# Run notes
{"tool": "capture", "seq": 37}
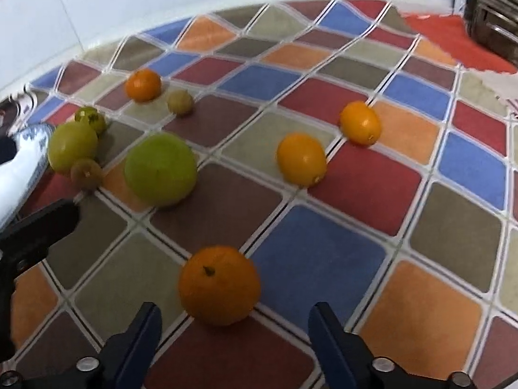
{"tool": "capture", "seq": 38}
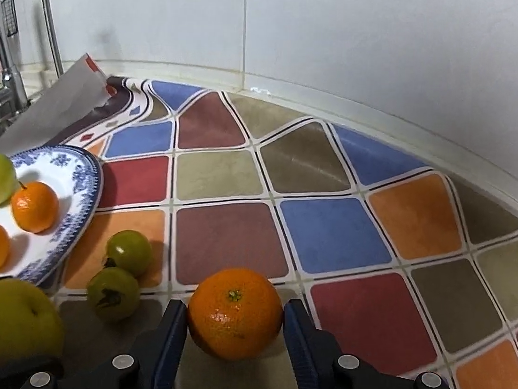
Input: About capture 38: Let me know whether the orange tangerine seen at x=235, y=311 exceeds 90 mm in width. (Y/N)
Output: N.
